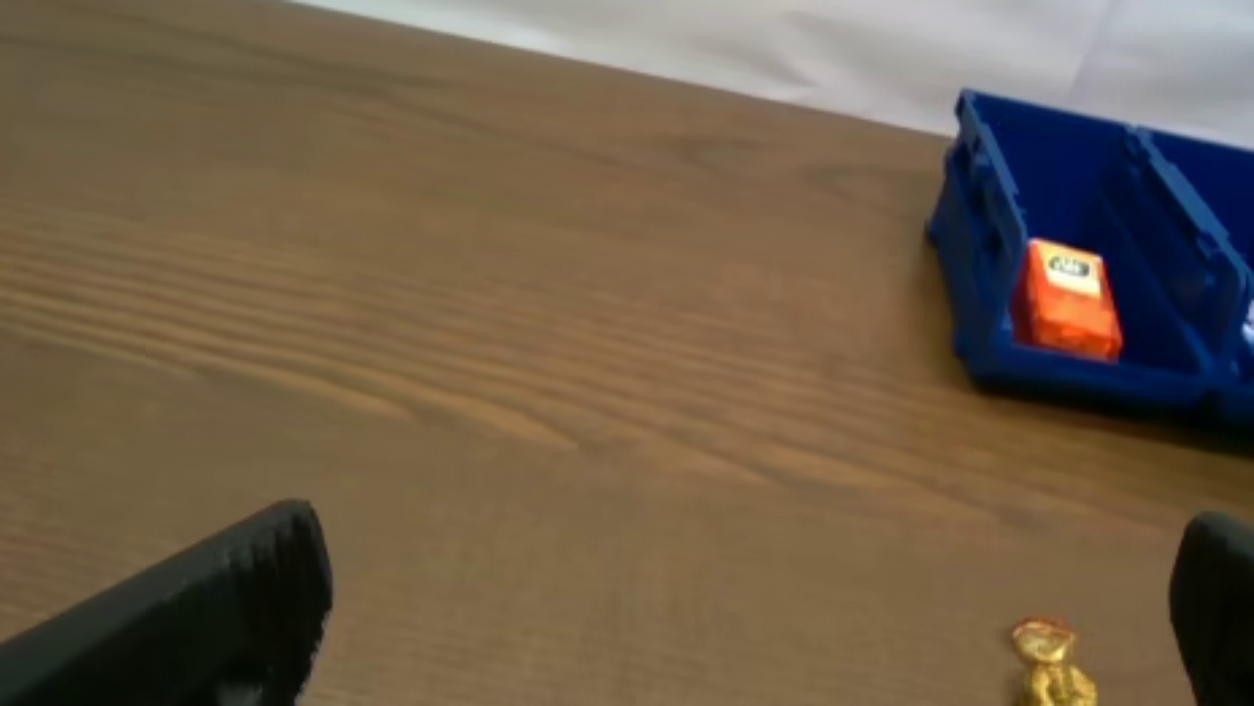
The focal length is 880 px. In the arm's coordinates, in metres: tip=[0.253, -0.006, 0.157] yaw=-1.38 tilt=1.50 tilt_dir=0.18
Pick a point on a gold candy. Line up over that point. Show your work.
Gold candy: pixel (1052, 674)
Going straight down, the gripper lands: below the picture
Gap right in the picture ≈ 0.125 m
Gap up in the picture ≈ 0.103 m
Picture right, in the arm's axes = (cos(yaw), sin(yaw)) = (cos(-1.38), sin(-1.38)) = (0.190, -0.982)
Picture up, in the arm's axes = (-sin(yaw), cos(yaw)) = (0.982, 0.190)
Move = gap right * picture right + gap up * picture up = 0.125 * (0.190, -0.982) + 0.103 * (0.982, 0.190) = (0.125, -0.103) m
New position = tip + move = (0.253, -0.006) + (0.125, -0.103) = (0.378, -0.109) m
Length of the move = sqrt(0.125^2 + (-0.103)^2) = 0.162 m
Already lined up (within 0.02 m)? 0.162 >= 0.02, so no
